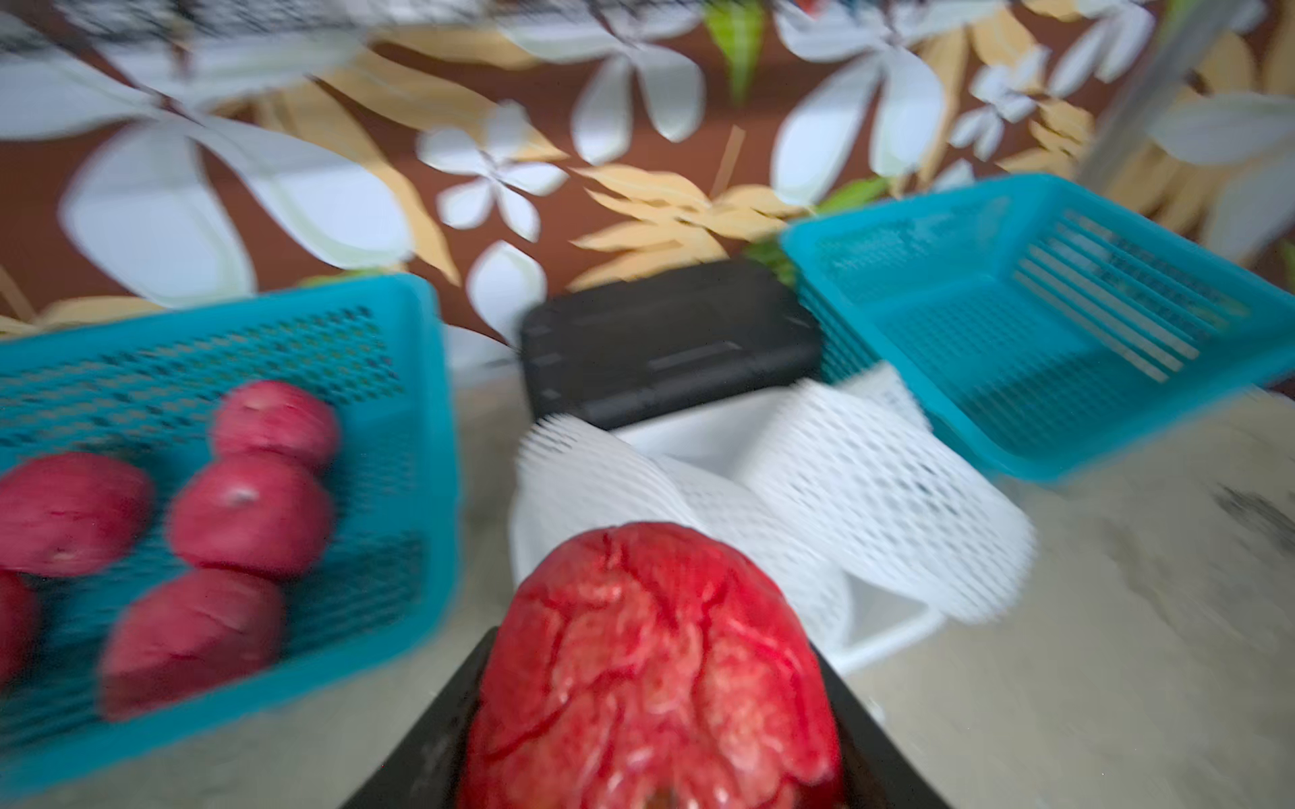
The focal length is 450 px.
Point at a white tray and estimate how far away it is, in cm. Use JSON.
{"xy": [703, 436], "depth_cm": 32.1}
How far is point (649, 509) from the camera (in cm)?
23.4
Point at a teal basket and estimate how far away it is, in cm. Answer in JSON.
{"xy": [119, 389], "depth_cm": 31.7}
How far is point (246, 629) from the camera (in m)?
0.239
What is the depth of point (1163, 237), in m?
0.408
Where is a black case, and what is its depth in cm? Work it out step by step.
Position in the image: (663, 344)
Endpoints: (524, 378), (803, 307)
Size in pixels = √((803 - 524)² + (378 - 307)²) = 288 px
Actual size ≈ 24.0 cm
Depth = focal length · actual size / size in pixels = 450 · 24.0 / 288 = 37.5 cm
